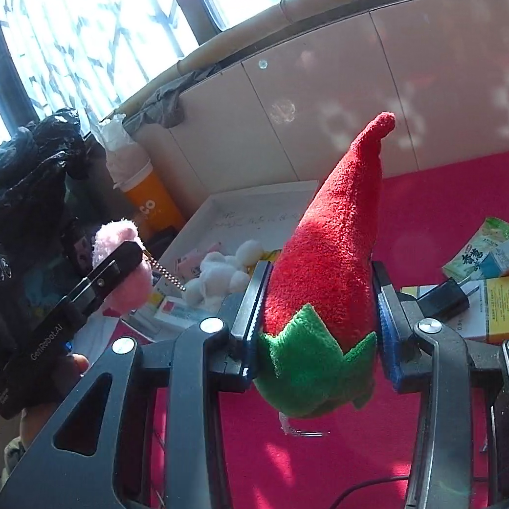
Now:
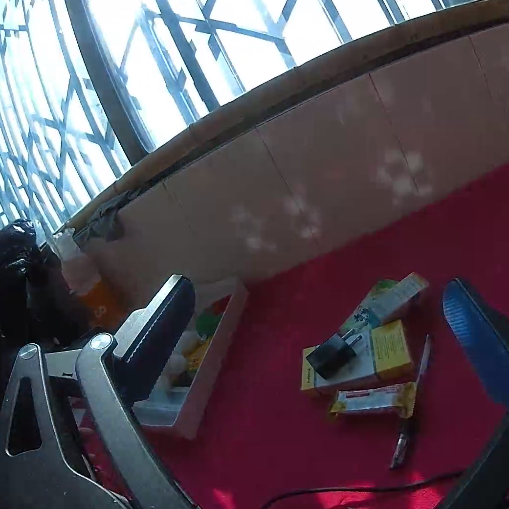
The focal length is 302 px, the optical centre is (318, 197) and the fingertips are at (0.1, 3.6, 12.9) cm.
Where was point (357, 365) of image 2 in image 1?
[467, 320]
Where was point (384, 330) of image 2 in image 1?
[500, 283]
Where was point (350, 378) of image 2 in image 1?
[459, 335]
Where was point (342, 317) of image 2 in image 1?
[447, 253]
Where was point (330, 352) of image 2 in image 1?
[445, 301]
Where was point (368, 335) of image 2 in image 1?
[483, 286]
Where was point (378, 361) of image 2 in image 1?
[492, 321]
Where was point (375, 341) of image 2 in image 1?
[490, 294]
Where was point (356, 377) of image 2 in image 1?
[466, 335]
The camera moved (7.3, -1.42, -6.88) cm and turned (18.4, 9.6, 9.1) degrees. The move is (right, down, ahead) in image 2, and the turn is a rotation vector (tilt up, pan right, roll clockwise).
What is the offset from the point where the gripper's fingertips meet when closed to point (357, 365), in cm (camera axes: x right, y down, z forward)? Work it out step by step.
Match in image 1: (467, 320)
Lens distortion: too large to triangulate
Estimated depth: about 26.3 cm
Right of the camera: about 3.8 cm
Down from the camera: about 16.6 cm
From the fingertips = (right, down, depth) - fingertips = (3.8, 16.6, 26.3) - (0.1, 3.6, 12.9) = (3.7, 13.0, 13.4) cm
If I closed now, would that point be between the fingertips? no
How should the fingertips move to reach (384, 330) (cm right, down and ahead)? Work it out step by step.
Match in image 1: (500, 283)
Lens distortion: too large to triangulate
Estimated depth: about 28.5 cm
Right of the camera: about 6.8 cm
Down from the camera: about 13.8 cm
From the fingertips = (right, down, depth) - fingertips = (6.8, 13.8, 28.5) - (0.1, 3.6, 12.9) = (6.7, 10.2, 15.6) cm
If I closed now, would that point be between the fingertips? no
